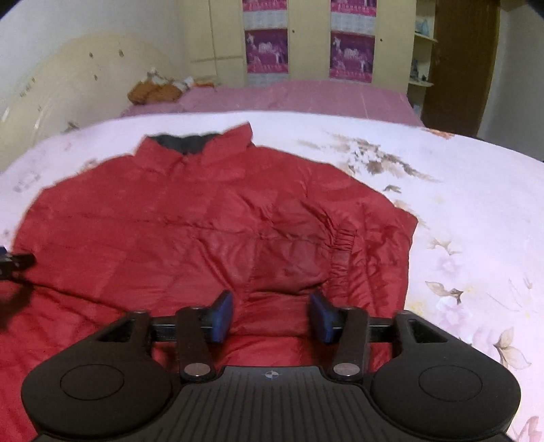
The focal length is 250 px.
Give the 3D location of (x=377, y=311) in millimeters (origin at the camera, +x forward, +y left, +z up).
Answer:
(169, -77, -56)

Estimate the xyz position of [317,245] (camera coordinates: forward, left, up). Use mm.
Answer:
(205, -36, -9)

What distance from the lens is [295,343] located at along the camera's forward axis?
0.502 ft

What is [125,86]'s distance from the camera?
1291 mm

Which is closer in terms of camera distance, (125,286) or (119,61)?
(125,286)

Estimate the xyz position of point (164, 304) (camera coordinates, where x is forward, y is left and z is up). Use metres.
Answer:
(0.177, 0.084, -0.053)

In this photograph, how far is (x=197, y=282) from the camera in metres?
0.191

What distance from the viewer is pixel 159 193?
274mm

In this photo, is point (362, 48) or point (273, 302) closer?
point (273, 302)

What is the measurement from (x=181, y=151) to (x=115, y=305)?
25.9cm

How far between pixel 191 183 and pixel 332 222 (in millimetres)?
167

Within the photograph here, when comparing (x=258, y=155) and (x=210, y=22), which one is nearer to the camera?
(x=258, y=155)

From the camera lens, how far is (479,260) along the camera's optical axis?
196 mm

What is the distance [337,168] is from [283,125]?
168 mm

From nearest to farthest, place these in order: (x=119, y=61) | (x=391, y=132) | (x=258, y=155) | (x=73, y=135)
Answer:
(x=258, y=155), (x=391, y=132), (x=73, y=135), (x=119, y=61)

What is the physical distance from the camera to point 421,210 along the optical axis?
25.6cm

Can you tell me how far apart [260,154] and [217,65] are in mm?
2285

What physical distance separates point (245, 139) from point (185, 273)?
0.726 ft

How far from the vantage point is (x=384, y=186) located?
292 mm

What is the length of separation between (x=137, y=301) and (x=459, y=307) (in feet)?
0.873

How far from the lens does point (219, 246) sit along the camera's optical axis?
0.210 meters

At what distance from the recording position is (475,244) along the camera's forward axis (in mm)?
212

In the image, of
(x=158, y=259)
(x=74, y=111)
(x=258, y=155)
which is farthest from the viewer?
(x=74, y=111)
